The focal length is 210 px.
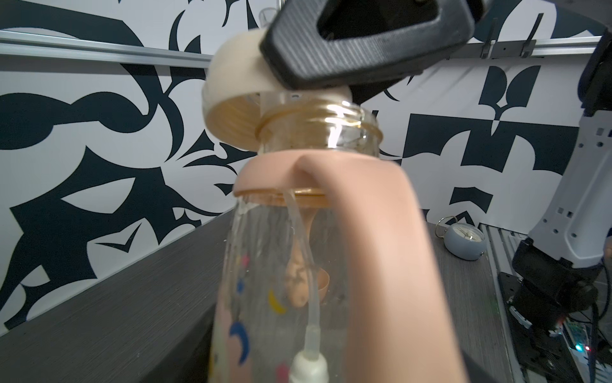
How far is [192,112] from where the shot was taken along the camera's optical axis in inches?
22.47

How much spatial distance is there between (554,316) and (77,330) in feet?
2.537

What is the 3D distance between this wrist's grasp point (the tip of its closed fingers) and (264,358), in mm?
40

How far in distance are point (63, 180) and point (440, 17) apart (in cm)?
60.1

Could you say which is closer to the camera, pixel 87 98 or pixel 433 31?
pixel 433 31

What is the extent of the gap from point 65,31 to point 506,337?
0.894 metres

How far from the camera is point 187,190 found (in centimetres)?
60.0

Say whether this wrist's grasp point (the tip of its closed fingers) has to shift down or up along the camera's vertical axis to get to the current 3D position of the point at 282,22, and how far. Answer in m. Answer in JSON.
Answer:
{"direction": "up", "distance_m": 0.090}

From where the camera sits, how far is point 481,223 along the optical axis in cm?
66.2

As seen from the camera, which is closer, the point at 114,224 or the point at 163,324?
the point at 163,324

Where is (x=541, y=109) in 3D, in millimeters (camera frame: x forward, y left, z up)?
(516, -557, 169)

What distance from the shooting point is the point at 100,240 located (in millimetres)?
454

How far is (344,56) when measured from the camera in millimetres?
62

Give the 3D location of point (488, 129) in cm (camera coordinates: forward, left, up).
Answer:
(58.1, -48.0, 14.1)

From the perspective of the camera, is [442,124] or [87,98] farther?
[442,124]

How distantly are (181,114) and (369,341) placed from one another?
2.110 ft

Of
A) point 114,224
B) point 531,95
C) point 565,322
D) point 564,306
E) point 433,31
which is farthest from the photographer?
point 531,95

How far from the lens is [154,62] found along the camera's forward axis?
0.454 metres

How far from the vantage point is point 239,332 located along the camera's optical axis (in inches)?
2.40

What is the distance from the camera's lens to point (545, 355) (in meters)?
0.331

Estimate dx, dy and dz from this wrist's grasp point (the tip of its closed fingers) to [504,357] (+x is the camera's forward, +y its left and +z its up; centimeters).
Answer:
(24.1, -30.3, -20.6)

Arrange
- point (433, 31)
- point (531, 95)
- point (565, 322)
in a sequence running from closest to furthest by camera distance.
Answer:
point (433, 31)
point (565, 322)
point (531, 95)

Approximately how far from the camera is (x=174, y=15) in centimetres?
48.9

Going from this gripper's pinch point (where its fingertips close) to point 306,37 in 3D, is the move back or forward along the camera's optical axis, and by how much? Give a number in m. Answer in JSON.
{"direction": "back", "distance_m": 0.038}

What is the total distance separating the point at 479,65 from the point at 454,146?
201 mm

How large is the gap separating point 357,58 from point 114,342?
0.508 m

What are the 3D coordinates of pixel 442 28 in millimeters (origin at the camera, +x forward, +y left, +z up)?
(70, -43, 48)
